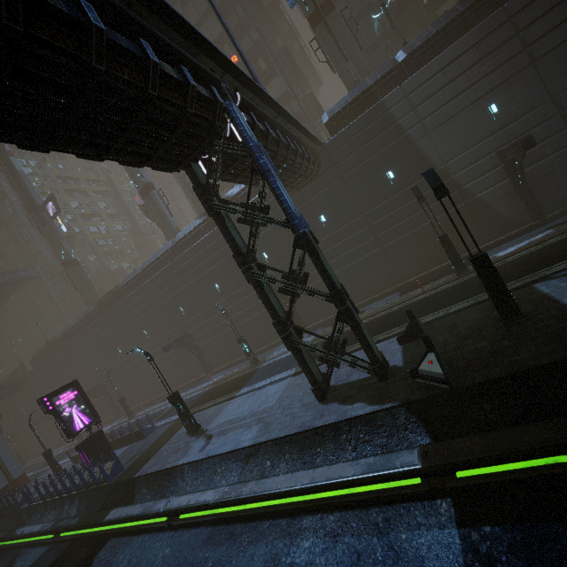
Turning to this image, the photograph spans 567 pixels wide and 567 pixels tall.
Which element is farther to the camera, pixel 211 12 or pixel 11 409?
pixel 11 409

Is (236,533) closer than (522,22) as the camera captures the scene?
Yes

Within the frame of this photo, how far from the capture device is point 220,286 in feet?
90.9

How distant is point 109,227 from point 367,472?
70255 mm

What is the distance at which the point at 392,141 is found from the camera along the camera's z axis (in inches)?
770

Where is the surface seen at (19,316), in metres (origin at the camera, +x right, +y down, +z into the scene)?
(-57.96, 7.31, 62.34)

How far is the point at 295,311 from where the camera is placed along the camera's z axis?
24.9 meters

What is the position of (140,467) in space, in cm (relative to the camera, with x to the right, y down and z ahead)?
(-770, 989, 1525)

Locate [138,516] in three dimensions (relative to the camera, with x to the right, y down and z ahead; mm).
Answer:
(-5836, 9370, 11422)

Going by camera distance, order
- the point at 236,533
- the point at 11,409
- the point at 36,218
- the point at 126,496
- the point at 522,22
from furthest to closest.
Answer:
the point at 11,409 → the point at 36,218 → the point at 522,22 → the point at 126,496 → the point at 236,533

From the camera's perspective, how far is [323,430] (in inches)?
377

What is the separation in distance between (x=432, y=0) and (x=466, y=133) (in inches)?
691

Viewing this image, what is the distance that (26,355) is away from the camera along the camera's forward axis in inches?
2516

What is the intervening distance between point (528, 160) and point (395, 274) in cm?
1024

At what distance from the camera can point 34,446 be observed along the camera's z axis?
50125 millimetres

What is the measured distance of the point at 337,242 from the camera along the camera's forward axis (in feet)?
74.3

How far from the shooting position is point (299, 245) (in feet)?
32.5

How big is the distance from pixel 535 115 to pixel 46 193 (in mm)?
69097

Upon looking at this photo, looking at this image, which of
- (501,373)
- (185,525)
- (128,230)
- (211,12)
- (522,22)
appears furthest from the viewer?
(128,230)

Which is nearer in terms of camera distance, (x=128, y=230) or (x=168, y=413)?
(x=168, y=413)

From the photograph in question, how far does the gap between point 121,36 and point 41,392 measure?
56.9 m

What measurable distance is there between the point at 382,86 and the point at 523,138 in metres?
9.70

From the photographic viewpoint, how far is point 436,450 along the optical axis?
6.73 m
